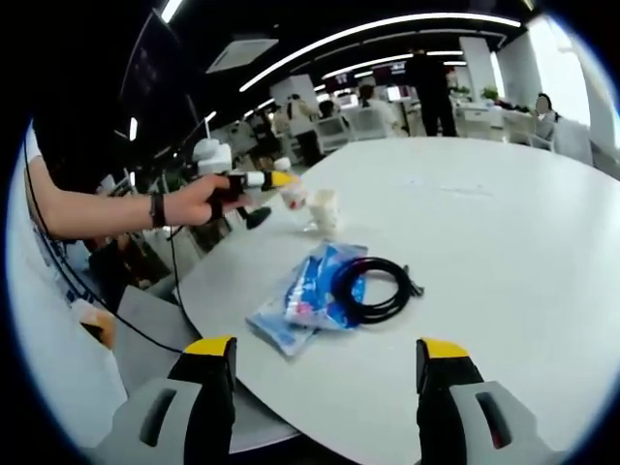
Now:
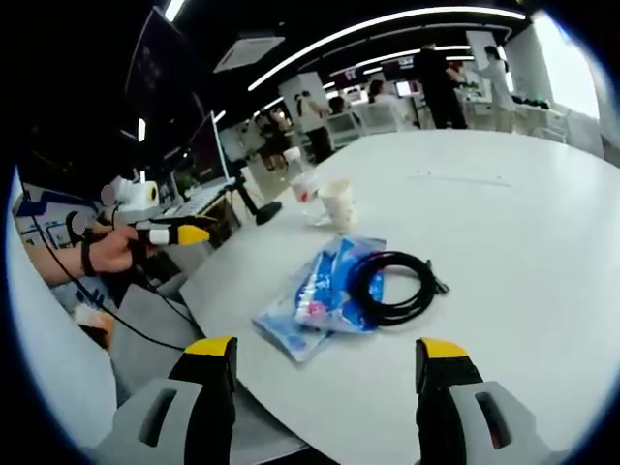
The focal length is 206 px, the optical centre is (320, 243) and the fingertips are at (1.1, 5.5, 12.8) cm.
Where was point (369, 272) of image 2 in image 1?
[352, 276]
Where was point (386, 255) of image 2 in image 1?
[367, 260]
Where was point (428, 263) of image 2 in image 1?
[406, 268]
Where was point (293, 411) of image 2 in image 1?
[286, 403]
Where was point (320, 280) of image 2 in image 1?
[307, 283]
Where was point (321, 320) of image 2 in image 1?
[308, 318]
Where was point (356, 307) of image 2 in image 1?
[340, 307]
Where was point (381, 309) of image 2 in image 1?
[362, 309]
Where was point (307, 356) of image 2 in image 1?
[296, 351]
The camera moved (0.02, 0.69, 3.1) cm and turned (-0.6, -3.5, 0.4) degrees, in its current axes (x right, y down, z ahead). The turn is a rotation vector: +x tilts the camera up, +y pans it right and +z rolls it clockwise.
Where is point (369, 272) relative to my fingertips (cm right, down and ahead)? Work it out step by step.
Same point in image 1: (352, 276)
Lens distortion: small
Without the rotation = (352, 276) rotated by (0.6, 3.5, -0.4) degrees = (365, 274)
Shift in x = 365 - 369 = -4 px, too small to triangulate
Depth by eye ≈ 27.0 cm
Right of the camera ≈ 6.7 cm
Down from the camera ≈ 4.0 cm
From the fingertips = (right, down, depth) - fingertips = (6.7, 4.0, 27.0) - (1.1, 5.5, 12.8) = (5.6, -1.5, 14.2) cm
Would closing now pinch that exact spot? no
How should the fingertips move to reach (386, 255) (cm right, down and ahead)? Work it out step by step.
Same point in image 1: (367, 260)
Lens distortion: small
Without the rotation = (367, 260) rotated by (0.6, 3.5, -0.4) degrees = (381, 258)
Shift in x = 381 - 386 = -5 px, too small to triangulate
Depth by eye ≈ 27.7 cm
Right of the camera ≈ 9.2 cm
Down from the camera ≈ 1.7 cm
From the fingertips = (right, down, depth) - fingertips = (9.2, 1.7, 27.7) - (1.1, 5.5, 12.8) = (8.1, -3.8, 14.9) cm
Would closing now pinch that exact spot? no
